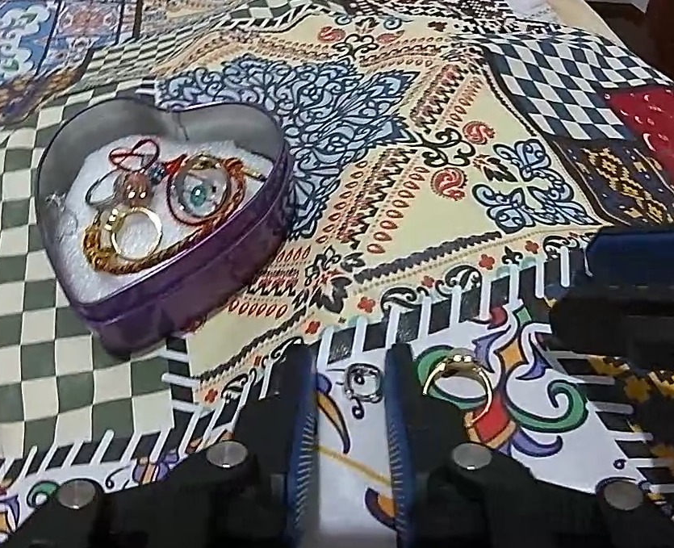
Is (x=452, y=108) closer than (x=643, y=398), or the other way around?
(x=643, y=398)

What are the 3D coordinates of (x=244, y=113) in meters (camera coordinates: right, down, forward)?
(-0.036, -0.061, 0.181)

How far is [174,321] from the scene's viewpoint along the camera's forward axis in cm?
16.4

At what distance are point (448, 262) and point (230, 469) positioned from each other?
94 mm

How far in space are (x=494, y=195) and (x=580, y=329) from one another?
7.4cm

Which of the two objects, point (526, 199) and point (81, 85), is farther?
point (81, 85)

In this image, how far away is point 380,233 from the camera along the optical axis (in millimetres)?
155

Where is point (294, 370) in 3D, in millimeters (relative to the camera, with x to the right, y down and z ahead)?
(-10, 22, 111)

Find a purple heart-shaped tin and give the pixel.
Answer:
[190,274]

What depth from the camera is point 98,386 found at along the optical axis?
0.15m

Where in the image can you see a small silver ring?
(364, 384)

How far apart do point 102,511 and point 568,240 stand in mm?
152

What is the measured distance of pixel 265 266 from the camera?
0.592 feet

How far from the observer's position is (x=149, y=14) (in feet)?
1.34

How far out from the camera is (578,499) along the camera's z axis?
0.07 metres

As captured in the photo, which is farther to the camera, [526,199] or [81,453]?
[526,199]

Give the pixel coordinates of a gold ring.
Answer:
[459, 368]

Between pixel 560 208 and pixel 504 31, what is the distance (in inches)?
9.11

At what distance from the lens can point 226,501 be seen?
75mm

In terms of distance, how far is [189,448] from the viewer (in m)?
0.14
